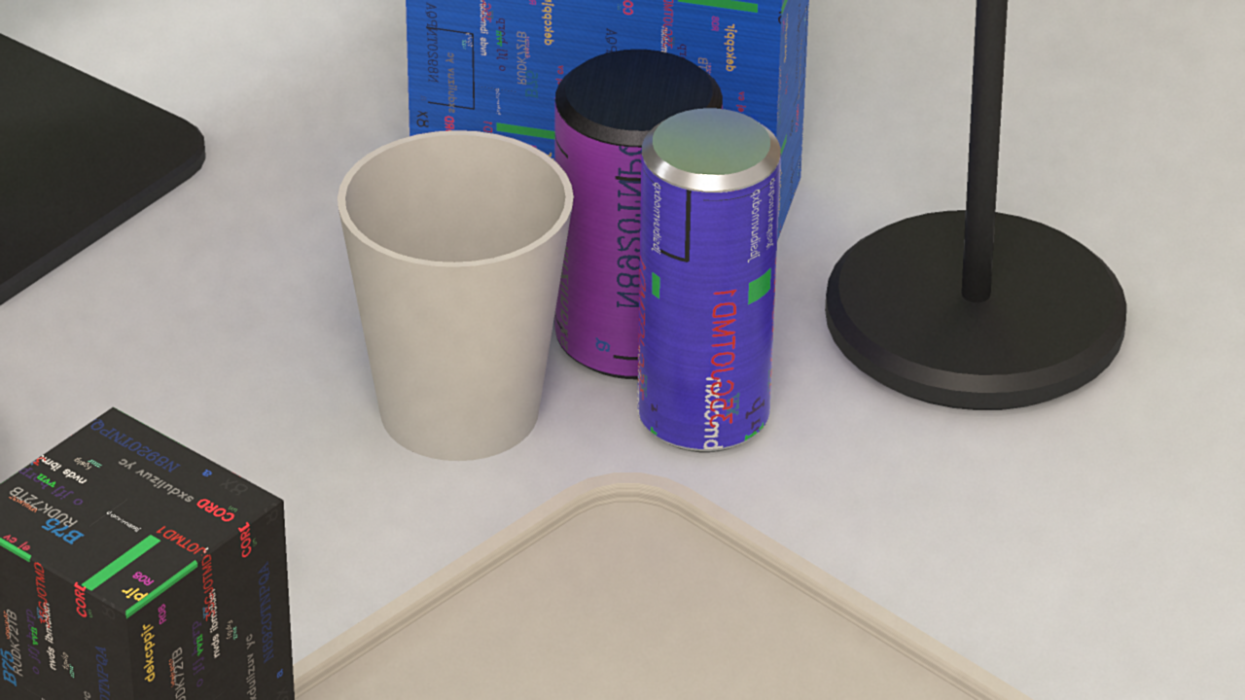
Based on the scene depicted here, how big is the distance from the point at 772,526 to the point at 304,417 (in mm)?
196

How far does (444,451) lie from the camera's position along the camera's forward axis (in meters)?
1.53

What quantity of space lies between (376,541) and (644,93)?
0.20 m

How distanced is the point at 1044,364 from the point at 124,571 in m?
0.52

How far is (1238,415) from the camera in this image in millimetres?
1558

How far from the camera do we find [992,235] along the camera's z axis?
1.56 metres

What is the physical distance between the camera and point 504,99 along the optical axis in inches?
63.88

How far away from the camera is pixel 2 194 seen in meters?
1.65

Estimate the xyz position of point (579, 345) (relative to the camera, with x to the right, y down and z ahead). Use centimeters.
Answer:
(-1.8, -0.2, 156.8)

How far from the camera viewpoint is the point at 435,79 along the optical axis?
162.5cm

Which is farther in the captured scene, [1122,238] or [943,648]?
[1122,238]

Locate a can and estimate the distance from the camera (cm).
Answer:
(707, 278), 147.8 cm

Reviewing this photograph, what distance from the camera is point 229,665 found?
3.912ft

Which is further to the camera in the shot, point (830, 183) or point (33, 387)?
point (830, 183)

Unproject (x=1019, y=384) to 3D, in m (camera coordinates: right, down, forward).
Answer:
(0.159, 0.014, 1.549)

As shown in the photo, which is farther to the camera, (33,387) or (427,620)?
(33,387)

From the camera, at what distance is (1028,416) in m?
1.56

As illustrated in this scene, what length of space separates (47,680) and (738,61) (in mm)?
506
